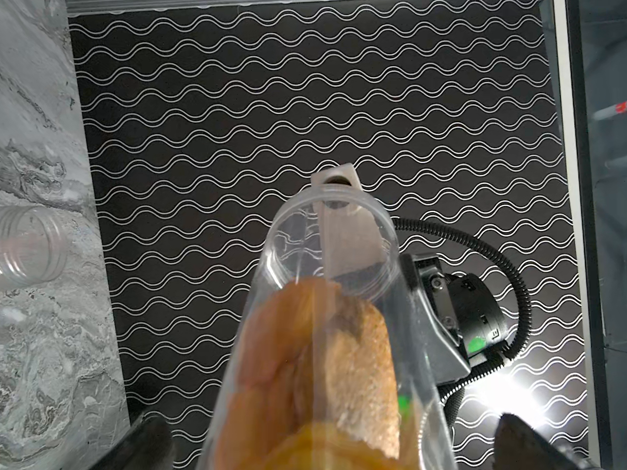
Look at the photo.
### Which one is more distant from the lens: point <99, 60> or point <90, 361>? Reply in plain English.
It would be point <99, 60>.

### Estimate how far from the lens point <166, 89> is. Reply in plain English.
Close to 658 mm.

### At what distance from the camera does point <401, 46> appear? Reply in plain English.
I'd estimate 683 mm.

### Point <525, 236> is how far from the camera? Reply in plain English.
678 mm from the camera.

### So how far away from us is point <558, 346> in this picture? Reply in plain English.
The depth is 679 mm.

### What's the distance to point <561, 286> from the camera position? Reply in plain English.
About 679 mm from the camera.

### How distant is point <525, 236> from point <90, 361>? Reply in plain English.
approx 819 mm

